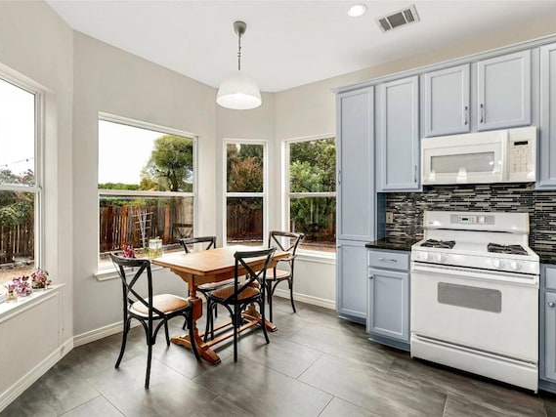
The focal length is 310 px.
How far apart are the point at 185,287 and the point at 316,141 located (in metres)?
2.51

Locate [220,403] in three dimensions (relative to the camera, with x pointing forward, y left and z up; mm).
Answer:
(2002, 377, -1278)

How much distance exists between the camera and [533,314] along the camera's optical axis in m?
2.12

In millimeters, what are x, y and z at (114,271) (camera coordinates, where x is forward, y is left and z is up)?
(3093, 1652, -633)

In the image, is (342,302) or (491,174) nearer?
(491,174)

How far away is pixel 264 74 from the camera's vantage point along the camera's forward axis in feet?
12.2

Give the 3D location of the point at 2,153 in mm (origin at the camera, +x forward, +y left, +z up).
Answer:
(2162, 1953, 388)

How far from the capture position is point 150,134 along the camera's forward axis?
3.52m

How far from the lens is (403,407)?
1.97m

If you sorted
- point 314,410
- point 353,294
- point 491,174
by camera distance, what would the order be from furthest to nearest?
1. point 353,294
2. point 491,174
3. point 314,410

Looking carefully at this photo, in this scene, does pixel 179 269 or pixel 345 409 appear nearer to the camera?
pixel 345 409

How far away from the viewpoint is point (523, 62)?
2.38 m

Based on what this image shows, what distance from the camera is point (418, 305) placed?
2.55m

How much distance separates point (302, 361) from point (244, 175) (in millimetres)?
2594

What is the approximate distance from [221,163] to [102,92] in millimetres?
1633

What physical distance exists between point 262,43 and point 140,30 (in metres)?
1.11

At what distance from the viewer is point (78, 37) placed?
109 inches

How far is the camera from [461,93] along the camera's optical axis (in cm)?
263

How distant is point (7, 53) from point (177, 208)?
213 centimetres

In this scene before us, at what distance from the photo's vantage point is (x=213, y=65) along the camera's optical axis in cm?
345

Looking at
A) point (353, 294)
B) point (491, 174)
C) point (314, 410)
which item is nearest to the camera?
point (314, 410)

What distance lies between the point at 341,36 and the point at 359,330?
2868 millimetres

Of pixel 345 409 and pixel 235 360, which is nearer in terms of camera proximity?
pixel 345 409
